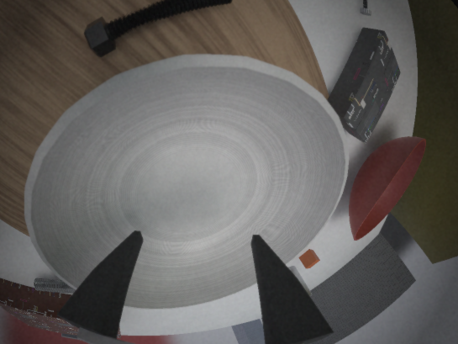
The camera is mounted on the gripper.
<question>Is the gripper going to be short of the cube at (x=309, y=258) even after moving 49 millimetres in the direction it points? (yes/no)</question>
<answer>Yes.</answer>
<question>At what distance from the camera does the bowl at (x=186, y=176) appear? A rough figure will do. Spell it out.</question>
<answer>One hundred thirteen millimetres.</answer>
<question>Is the box at (x=47, y=299) within a radius of 190 millimetres around the gripper fingertips? (yes/no)</question>
<answer>No.</answer>
<question>Is the box at (x=365, y=83) left or right of the robot hand?</question>
<answer>Right.</answer>
<question>Given the gripper's current pointing direction, how far ahead of the fingertips is the bolt at (x=157, y=11)? A rough figure will do. Spell it out.</question>
<answer>Eight millimetres.</answer>
<question>In the left-right direction, how far is the bowl at (x=186, y=176) from the fingers? A rough figure will do. Spell it out.</question>
<answer>Six millimetres to the left.</answer>
<question>How far to the side of the end effector does the bowl at (x=379, y=181) lie? A rough figure will do. Spell it out.</question>
<answer>One hundred eighty-one millimetres to the right.</answer>
<question>Which way should the end effector shift to line up with the bolt at (x=52, y=286), left or right?</question>
<answer>Left.</answer>
